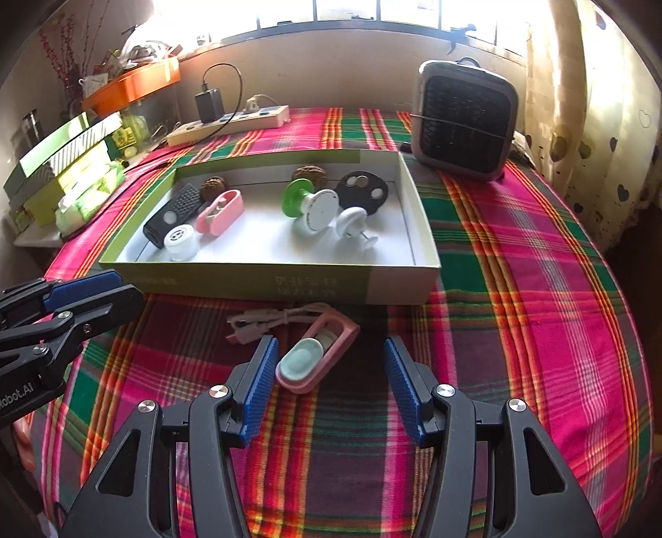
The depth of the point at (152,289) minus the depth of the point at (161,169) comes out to -167mm.
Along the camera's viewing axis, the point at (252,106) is 383mm out.
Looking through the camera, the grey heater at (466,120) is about 197mm away.
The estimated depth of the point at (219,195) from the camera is 220mm.
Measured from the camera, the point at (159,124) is 450mm away.
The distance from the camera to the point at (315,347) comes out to 118mm.
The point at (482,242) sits 183mm from the camera.
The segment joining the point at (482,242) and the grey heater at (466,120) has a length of 133mm.
